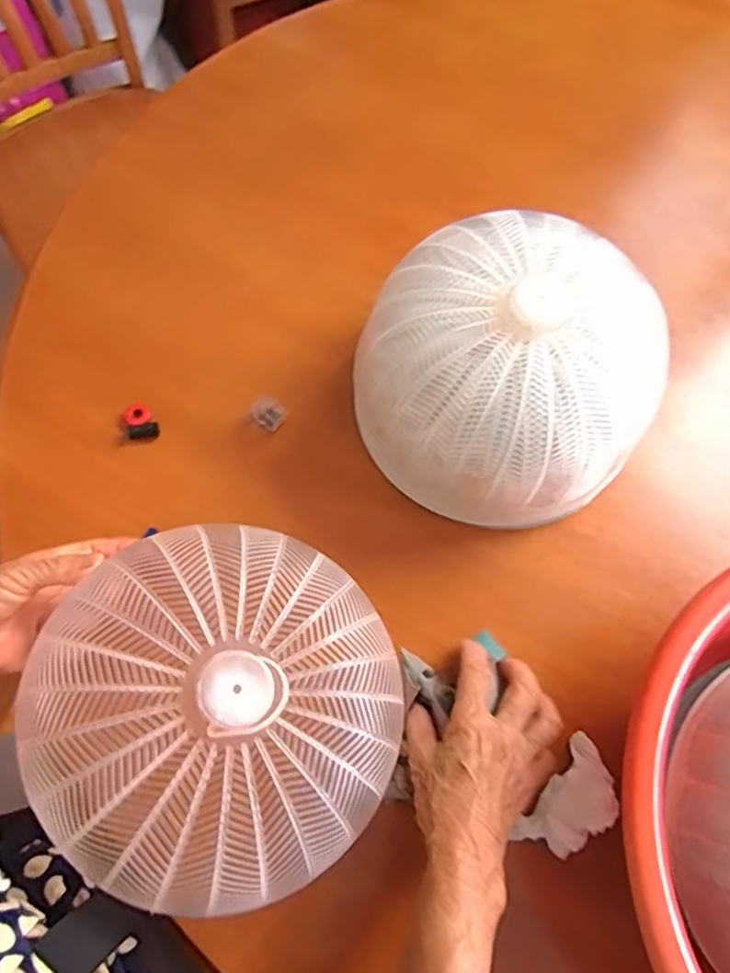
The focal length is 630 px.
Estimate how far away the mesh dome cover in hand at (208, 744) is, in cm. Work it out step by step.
Opposite edges: (208, 525), (208, 917)
Actual span ≈ 23.0 cm
Span in the image = 917 - 525 = 392 px
Depth = focal length * actual span / span in the image = 630 * 23.0 / 392 = 37.0 cm
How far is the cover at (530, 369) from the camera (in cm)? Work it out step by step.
Opposite edges: (510, 210), (510, 528)
Actual span ≈ 24.8 cm
Span in the image = 528 - 210 = 318 px
Depth = focal length * actual span / span in the image = 630 * 24.8 / 318 = 49.1 cm
